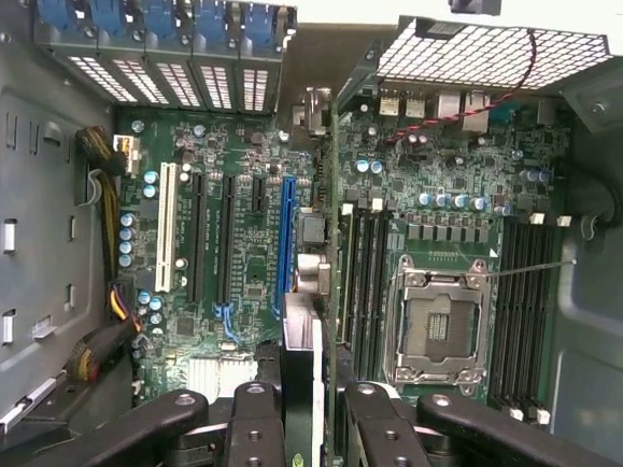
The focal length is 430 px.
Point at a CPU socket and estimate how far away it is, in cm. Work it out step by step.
Position in the image: (437, 317)
Edges: (434, 384), (441, 272)
Apparent span = √((441 - 434)² + (384 - 272)²) = 112 px
Real span ≈ 8.3 cm
Depth = focal length × real span / apparent span = 430 × 8.3 / 112 = 31.9 cm
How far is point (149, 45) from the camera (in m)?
0.181
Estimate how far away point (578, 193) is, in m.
0.300
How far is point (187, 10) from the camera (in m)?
0.177
